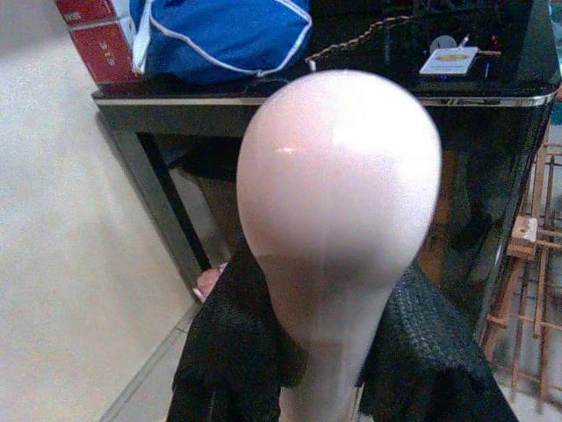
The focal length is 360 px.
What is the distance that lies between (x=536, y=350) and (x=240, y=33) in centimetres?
89.7

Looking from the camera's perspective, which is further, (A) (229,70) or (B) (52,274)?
(B) (52,274)

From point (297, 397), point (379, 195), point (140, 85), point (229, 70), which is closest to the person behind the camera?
point (379, 195)

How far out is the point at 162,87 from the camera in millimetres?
634

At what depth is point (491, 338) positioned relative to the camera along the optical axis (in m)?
0.70

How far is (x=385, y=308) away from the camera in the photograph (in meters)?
0.06

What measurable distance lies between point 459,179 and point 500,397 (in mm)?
447

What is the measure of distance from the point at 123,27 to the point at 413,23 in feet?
1.70

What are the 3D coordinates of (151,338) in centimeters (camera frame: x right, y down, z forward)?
(-35.2, 34.6, 96.8)

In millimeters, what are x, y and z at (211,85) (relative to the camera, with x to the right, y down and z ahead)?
(-112, -197, 569)

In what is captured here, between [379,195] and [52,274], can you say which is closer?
[379,195]

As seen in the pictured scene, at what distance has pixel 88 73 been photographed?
0.74 metres

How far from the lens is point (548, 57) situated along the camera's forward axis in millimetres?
414

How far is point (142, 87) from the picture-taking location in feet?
2.19

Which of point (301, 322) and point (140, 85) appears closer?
point (301, 322)

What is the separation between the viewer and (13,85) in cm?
63.6

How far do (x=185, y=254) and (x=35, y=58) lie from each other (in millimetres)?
520

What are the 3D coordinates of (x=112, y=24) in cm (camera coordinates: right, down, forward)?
(-30.2, -33.3, 63.9)

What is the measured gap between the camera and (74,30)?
0.69m

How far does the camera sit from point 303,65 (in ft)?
1.81

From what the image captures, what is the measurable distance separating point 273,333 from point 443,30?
695 mm

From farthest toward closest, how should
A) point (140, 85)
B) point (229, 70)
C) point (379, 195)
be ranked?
point (140, 85), point (229, 70), point (379, 195)

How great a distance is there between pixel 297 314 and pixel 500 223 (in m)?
0.50
